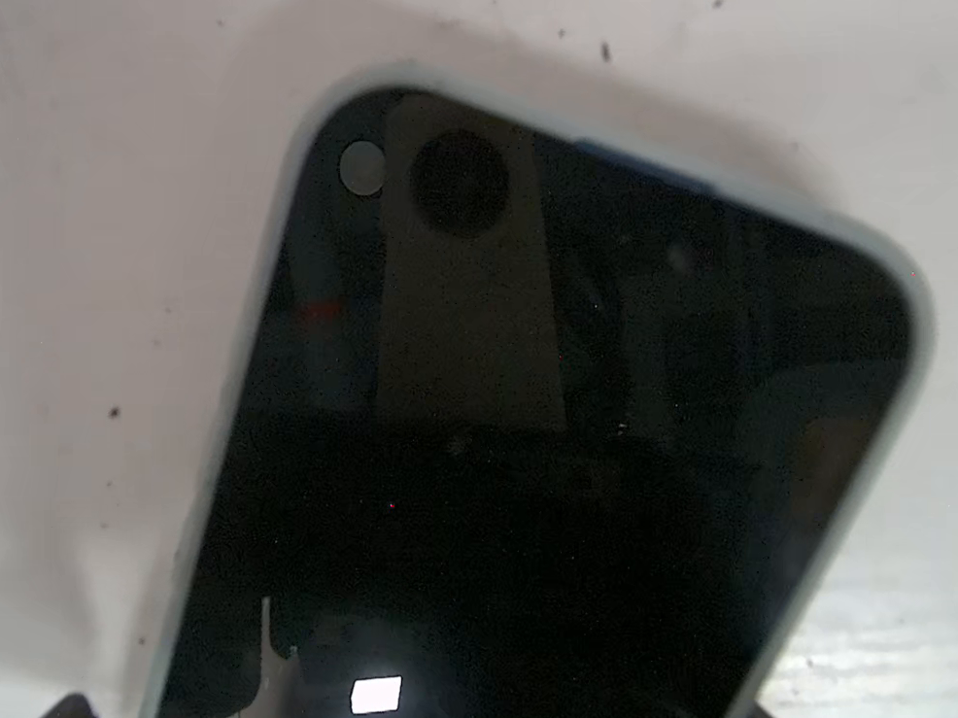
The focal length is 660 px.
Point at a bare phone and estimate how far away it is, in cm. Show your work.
Location: (580, 367)
Edge pixels: (211, 500), (768, 656)
Apparent size = √((768 - 211)² + (656 - 500)²) = 578 px
Real size ≈ 7.0 cm
Depth = focal length · real size / apparent size = 660 · 7.0 / 578 = 8.0 cm
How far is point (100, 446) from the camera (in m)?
0.09
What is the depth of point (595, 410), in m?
0.07
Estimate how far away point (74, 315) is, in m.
0.09
